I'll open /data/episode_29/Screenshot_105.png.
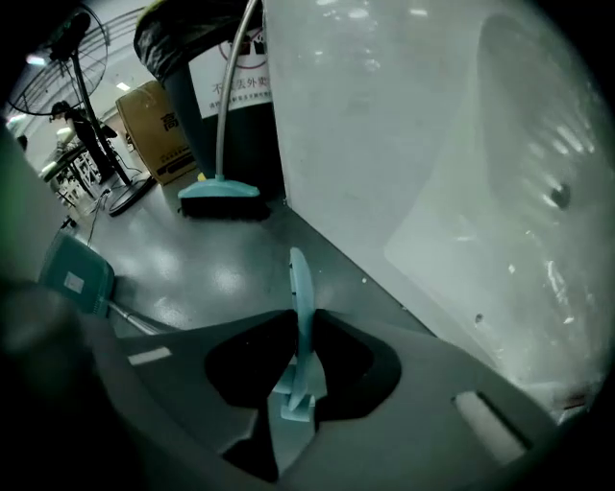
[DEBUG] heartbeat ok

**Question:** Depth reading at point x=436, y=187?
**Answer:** Approximately 10.8 centimeters

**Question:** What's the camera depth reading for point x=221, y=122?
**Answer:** Approximately 21.7 centimeters

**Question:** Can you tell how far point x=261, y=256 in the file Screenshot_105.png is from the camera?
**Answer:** Approximately 31.5 centimeters

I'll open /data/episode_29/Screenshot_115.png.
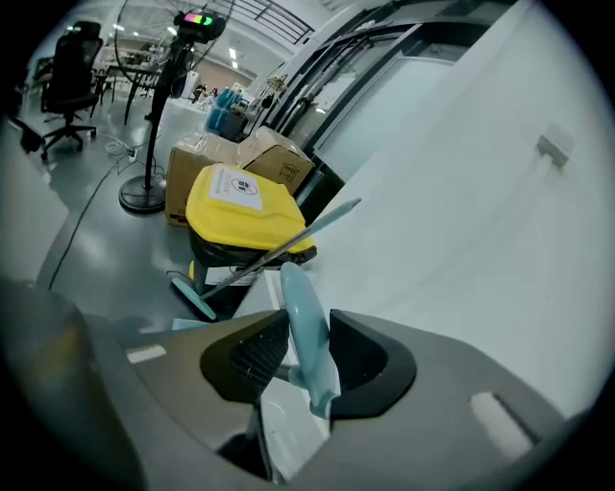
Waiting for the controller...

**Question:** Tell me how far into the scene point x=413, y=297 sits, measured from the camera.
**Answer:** Approximately 26.9 centimeters

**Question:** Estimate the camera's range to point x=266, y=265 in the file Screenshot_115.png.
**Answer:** Approximately 40.9 centimeters

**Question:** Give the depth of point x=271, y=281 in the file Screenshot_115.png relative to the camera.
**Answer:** Approximately 33.6 centimeters

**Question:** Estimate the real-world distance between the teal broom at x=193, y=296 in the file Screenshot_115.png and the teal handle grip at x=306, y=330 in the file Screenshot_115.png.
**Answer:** Approximately 64.2 centimeters

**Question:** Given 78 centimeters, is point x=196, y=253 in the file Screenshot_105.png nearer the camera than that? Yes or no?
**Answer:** Yes

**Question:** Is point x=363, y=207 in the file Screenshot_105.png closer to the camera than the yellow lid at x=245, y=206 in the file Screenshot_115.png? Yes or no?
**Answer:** Yes

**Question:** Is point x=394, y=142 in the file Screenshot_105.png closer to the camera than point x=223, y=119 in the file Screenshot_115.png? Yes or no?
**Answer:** Yes

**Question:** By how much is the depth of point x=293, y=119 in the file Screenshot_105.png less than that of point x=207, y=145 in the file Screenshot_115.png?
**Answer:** 43.9 centimeters

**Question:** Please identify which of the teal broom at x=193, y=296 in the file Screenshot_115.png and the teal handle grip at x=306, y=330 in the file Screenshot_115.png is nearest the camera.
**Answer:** The teal handle grip

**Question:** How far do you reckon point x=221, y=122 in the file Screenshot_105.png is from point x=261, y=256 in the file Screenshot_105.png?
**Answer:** Approximately 30.2 centimeters

